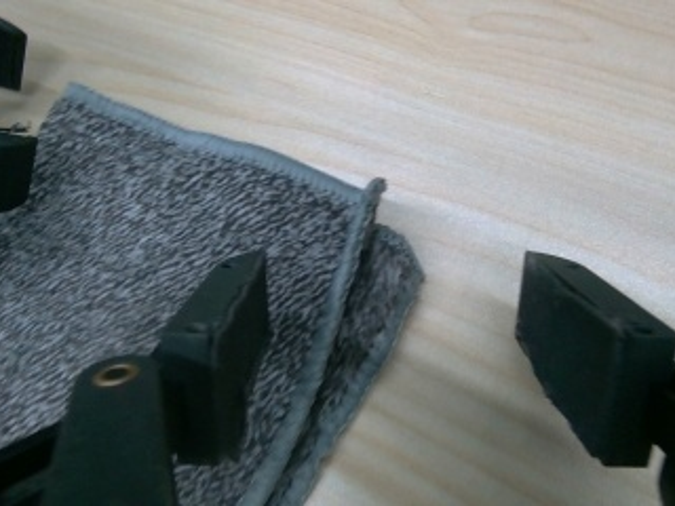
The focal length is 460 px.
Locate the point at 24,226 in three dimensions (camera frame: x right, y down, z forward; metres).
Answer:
(-0.102, -0.009, 0.152)

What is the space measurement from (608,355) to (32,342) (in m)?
0.152

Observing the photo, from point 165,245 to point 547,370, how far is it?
0.361 feet

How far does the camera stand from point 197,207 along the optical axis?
0.141 meters

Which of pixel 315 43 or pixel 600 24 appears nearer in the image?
pixel 600 24

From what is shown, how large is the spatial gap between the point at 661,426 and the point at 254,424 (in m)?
0.088

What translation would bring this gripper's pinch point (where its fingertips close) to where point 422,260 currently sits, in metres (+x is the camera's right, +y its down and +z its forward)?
(0.010, -0.004, 0.012)

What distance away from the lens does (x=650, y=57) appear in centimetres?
13.0

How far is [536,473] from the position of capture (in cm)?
10.2

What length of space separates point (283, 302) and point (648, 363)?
0.081 meters

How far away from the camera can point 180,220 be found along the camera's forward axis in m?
0.142

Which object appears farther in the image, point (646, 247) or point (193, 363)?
point (646, 247)

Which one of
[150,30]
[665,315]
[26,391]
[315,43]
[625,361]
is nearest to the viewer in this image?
[625,361]

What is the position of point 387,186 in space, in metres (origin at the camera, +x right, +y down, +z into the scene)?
(0.014, -0.019, 0.132)

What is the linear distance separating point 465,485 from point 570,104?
108 mm

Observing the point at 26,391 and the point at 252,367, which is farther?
the point at 26,391

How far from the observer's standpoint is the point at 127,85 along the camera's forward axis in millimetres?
173

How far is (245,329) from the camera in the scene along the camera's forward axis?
3.09 inches

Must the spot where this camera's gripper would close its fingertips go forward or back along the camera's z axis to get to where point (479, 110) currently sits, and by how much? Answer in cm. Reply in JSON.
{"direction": "forward", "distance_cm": 2.4}

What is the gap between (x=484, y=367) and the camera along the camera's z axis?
112 mm

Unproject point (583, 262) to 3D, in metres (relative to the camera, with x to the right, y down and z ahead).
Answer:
(0.063, 0.002, 0.115)

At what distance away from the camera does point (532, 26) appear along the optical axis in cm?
14.2

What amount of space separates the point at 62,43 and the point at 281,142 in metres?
0.115

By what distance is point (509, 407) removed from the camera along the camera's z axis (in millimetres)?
107

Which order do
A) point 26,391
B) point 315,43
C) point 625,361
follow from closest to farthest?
point 625,361
point 26,391
point 315,43

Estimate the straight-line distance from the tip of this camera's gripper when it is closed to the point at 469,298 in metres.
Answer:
0.023

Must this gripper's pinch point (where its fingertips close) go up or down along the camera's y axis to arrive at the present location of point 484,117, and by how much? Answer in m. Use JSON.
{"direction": "up", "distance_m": 0.047}
